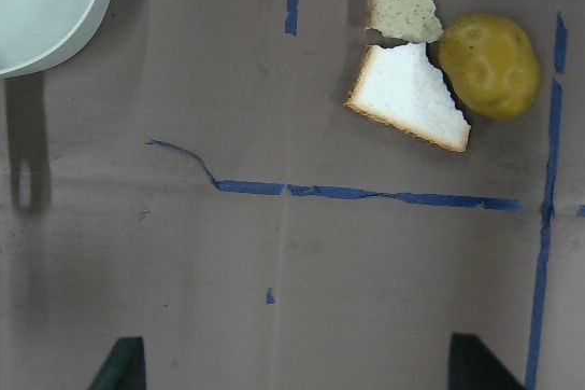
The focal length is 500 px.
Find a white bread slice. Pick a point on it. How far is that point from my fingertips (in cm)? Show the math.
Where the fingertips would meet: at (294, 347), depth: about 16.0 cm
White bread slice: at (400, 91), depth: about 42.1 cm
Forward = object depth - fingertip depth = 42.1 - 16.0 = 26.1 cm
Right of the fingertips: about 10.8 cm
Down from the fingertips: about -12.2 cm
Distance = sqrt(forward^2 + right^2 + down^2) = sqrt(26.1^2 + 10.8^2 + (-12.2)^2) = 30.8 cm
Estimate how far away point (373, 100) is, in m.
0.420
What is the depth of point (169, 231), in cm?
43.9
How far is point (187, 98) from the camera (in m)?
0.434
